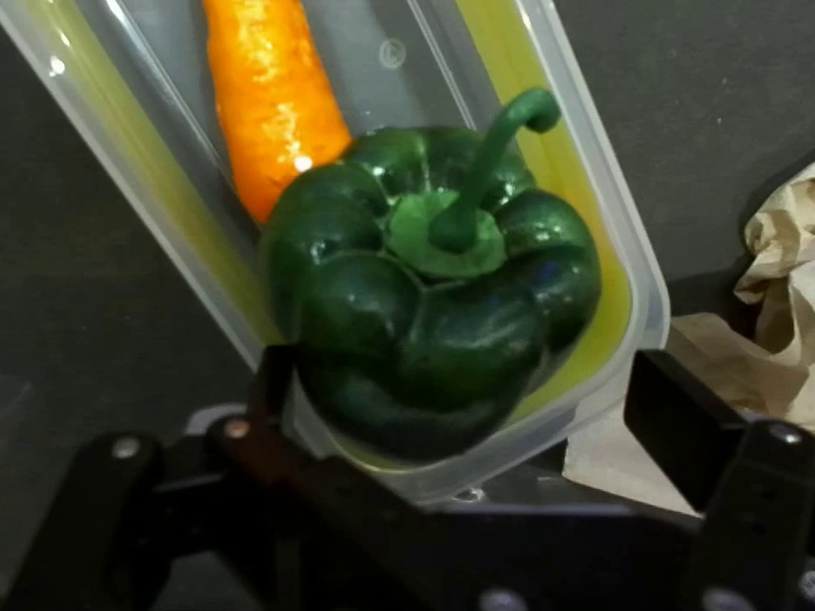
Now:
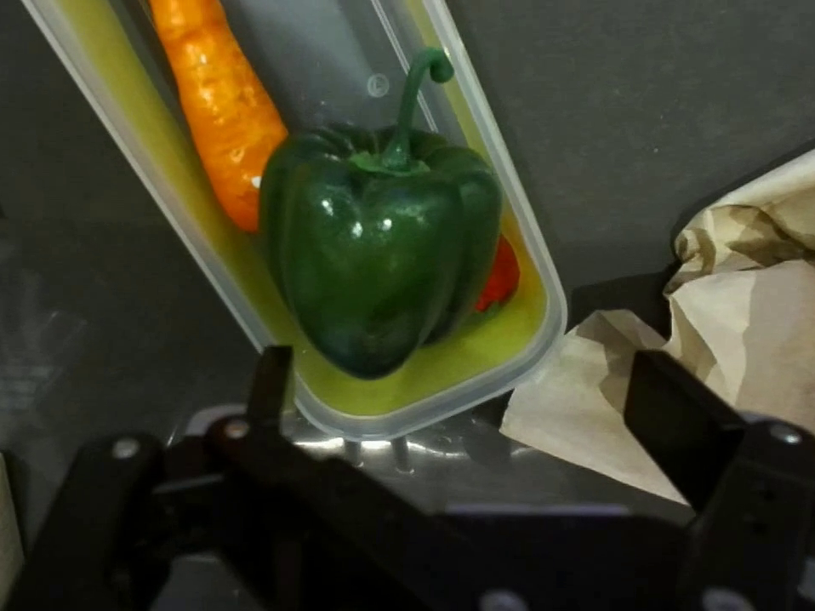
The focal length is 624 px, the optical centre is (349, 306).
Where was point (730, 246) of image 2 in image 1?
[809, 229]
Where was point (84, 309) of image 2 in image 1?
[28, 362]
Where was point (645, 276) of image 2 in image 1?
[710, 273]
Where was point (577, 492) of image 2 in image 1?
hidden
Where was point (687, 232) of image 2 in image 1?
[762, 216]
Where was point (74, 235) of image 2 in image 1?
[11, 266]
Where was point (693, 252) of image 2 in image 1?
[769, 239]
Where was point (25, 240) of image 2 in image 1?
out of view
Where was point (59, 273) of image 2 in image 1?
out of view
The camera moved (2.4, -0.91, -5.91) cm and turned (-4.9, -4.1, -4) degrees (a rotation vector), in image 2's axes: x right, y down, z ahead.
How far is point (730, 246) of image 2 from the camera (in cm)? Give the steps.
Match in image 1: (809, 229)
Lens distortion: small
Corrected for the turn = (809, 229) rotated by (4.9, 4.1, 4) degrees = (895, 204)
Shift in x = 895 - 730 = 165 px
Pixels from centre = 895 - 349 = 546 px
Depth = (focal length * move right - pixels from centre * move ahead) / shift = (624 * 2.4 - 546 * (-5.91)) / 165 = (1497.6 - (-3226.86)) / 165 = 4724.46 / 165 = 28.6 cm
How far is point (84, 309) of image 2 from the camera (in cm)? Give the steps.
Match in image 1: (28, 362)
Lens distortion: small
Corrected for the turn = (28, 362) rotated by (4.9, 4.1, 4) degrees = (82, 287)
Shift in y = 287 - 309 = -22 px
Pixels from centre = 287 - 306 = -19 px
Depth = (focal length * move down - pixels from centre * move ahead) / shift = (624 * (-0.91) - (-19) * (-5.91)) / (-22) = (-567.84 - 112.29) / (-22) = -680.13 / (-22) = 30.9 cm
